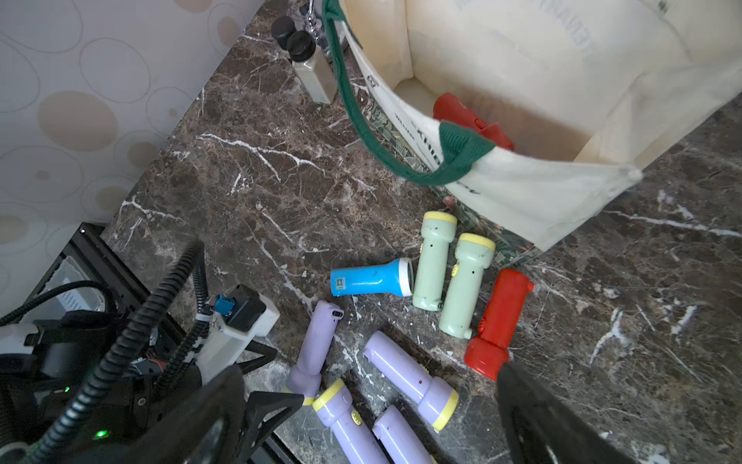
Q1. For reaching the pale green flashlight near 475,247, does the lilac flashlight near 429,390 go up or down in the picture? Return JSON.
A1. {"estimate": "up"}

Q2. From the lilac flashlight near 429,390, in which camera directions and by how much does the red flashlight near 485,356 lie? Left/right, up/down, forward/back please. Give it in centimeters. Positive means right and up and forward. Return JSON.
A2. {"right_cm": 6.3, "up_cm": 4.0, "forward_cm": -0.6}

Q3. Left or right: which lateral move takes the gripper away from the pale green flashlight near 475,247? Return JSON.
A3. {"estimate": "left"}

